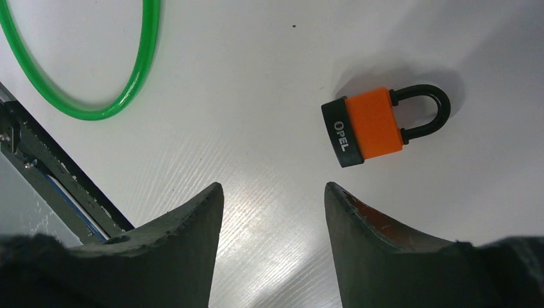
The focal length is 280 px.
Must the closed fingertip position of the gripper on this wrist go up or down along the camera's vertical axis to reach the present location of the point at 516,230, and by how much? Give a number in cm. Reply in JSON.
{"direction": "down", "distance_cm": 3.0}

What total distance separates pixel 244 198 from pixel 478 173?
0.619 ft

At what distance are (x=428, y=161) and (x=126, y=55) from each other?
0.959 ft

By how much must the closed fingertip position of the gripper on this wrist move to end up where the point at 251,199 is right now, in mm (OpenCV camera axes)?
(-22, 25, 117)

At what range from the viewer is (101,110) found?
0.318 metres

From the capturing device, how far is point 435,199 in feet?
0.624

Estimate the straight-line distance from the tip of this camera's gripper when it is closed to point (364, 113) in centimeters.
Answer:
7.6

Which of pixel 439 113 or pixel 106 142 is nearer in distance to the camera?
pixel 439 113

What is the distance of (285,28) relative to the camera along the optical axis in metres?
0.200

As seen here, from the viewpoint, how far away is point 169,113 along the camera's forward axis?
10.99 inches

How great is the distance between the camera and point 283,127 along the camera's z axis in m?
0.226

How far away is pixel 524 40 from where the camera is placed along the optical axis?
145 mm

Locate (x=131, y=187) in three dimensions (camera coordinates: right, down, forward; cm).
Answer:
(-18.3, 4.3, 35.2)

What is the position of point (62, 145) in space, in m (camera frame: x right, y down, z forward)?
(-0.310, -0.012, 0.399)

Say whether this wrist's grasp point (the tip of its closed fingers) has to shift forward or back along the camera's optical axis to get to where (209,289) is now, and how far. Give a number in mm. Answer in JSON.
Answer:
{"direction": "back", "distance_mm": 32}

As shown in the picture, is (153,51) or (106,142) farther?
(106,142)

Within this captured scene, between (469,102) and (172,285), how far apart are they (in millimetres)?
183

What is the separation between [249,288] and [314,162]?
0.181 metres

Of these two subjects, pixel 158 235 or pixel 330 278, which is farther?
pixel 330 278

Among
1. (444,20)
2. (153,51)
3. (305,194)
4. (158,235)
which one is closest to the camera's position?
(158,235)

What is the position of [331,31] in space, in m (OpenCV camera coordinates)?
(0.039, -0.083, 0.186)

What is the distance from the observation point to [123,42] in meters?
0.277

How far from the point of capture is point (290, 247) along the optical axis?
264mm

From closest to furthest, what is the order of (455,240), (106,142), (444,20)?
(444,20) < (455,240) < (106,142)

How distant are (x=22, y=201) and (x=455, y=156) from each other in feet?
2.295

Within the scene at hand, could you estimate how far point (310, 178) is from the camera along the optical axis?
230mm

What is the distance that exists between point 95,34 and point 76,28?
0.032 metres
